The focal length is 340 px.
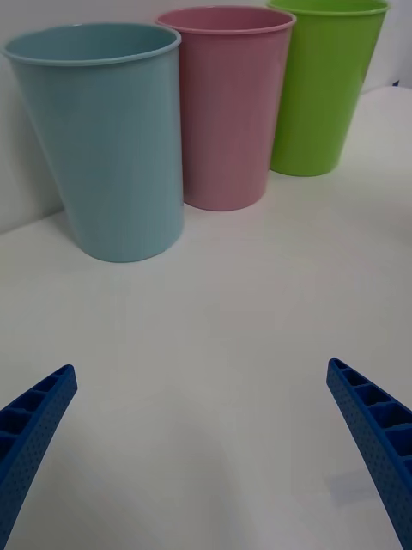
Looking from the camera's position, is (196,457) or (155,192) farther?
(155,192)

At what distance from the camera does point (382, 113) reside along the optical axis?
74.6 cm

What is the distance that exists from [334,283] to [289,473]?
217mm

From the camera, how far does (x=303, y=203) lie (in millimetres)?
511

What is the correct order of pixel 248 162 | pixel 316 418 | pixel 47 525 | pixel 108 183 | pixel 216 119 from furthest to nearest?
pixel 248 162
pixel 216 119
pixel 108 183
pixel 316 418
pixel 47 525

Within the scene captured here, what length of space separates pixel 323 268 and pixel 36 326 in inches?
13.21

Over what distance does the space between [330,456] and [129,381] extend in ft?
0.594

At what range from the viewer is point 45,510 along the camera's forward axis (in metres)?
0.240

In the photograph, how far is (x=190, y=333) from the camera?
1.143 ft

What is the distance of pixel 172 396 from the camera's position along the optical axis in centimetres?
29.9

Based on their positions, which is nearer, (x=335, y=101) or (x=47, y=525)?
(x=47, y=525)

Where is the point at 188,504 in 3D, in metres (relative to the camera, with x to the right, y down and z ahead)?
(-0.012, 0.163, 0.239)

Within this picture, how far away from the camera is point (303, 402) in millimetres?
291

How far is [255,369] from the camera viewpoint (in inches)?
12.45

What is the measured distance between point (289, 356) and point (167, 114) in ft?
0.872

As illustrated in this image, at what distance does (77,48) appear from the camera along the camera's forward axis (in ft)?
1.227

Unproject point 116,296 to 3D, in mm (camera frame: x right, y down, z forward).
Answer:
(-102, 23, 388)

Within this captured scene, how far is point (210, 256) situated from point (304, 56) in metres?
0.292

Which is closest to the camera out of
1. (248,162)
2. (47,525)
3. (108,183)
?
(47,525)

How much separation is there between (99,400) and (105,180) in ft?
0.699

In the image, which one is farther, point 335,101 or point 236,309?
point 335,101

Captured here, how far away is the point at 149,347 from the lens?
1.110 feet

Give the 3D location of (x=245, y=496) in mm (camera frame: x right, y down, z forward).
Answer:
(30, 159, 242)
